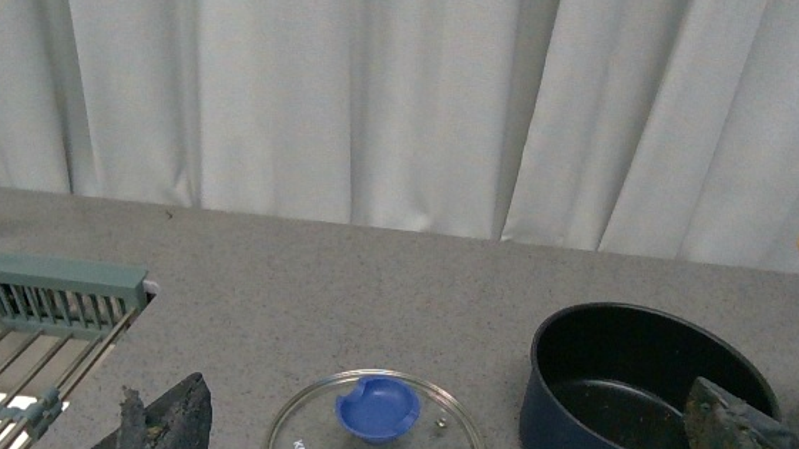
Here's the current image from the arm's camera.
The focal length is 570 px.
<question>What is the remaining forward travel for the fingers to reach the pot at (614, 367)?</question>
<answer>32.3 cm</answer>
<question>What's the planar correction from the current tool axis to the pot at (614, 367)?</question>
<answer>Right by 18.9 cm, down by 24.3 cm</answer>
